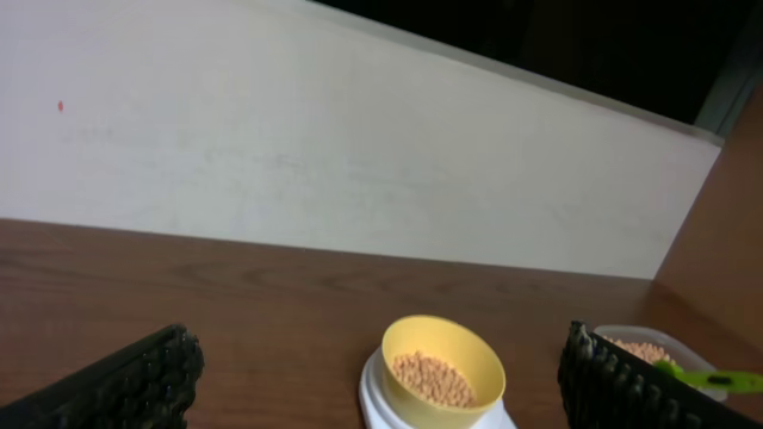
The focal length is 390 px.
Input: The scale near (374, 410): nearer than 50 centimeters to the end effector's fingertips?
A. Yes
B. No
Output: A
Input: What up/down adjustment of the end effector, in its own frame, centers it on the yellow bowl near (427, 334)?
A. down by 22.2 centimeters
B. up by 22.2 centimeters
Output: A
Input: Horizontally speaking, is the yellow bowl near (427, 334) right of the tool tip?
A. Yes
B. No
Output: A
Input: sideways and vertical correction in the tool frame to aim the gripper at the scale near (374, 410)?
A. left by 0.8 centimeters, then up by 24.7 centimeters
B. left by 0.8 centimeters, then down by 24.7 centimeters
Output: B
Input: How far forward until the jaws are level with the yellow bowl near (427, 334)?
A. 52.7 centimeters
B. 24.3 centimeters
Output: B
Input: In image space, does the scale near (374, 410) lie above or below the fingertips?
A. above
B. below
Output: B
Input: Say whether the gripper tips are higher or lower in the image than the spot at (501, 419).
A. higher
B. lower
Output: A
